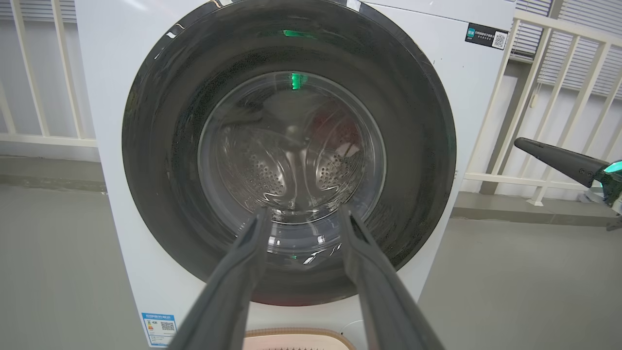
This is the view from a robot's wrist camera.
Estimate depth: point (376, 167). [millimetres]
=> 381 millimetres
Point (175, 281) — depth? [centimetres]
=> 42.2 centimetres
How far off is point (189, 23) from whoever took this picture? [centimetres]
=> 27.0 centimetres
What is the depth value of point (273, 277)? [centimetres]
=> 39.5 centimetres
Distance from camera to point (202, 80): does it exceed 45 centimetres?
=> no
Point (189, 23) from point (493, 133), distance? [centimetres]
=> 151.5 centimetres
